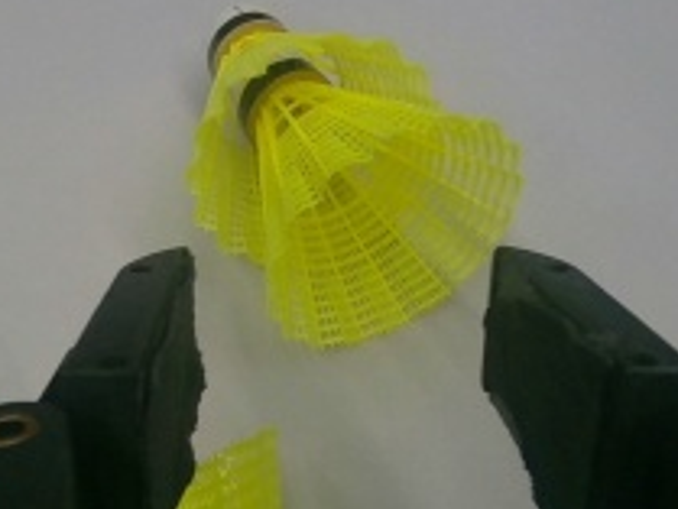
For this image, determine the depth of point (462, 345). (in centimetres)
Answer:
18.3 cm
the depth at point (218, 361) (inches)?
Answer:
6.9 in
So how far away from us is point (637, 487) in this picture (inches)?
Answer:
2.9 in
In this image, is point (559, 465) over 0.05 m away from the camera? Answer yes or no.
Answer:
yes
